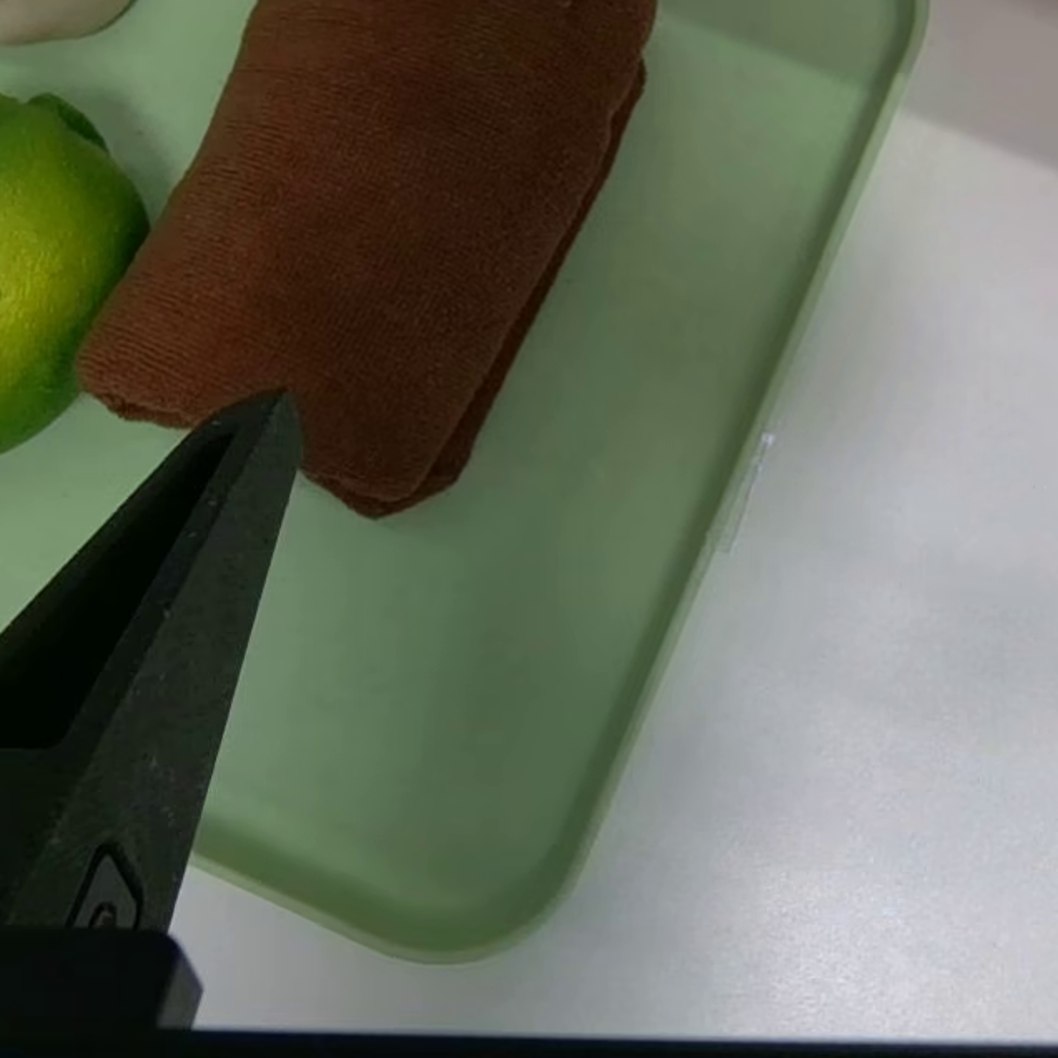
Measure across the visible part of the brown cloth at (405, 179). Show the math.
Physical size ≈ 7.7 cm
Opposite edges: (221, 93), (563, 254)
Size in the image = sqrt((563 - 221)^2 + (254 - 93)^2) = 378 px
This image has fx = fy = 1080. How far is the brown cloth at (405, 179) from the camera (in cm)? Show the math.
Distance = focal length * physical size / size in the image = 1080 * 7.7 / 378 = 22.0 cm
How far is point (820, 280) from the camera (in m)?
0.25
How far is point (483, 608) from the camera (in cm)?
25.5
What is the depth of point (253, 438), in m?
0.11
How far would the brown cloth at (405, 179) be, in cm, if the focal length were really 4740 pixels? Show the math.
Distance = focal length * physical size / size in the image = 4740 * 7.7 / 378 = 96.6 cm
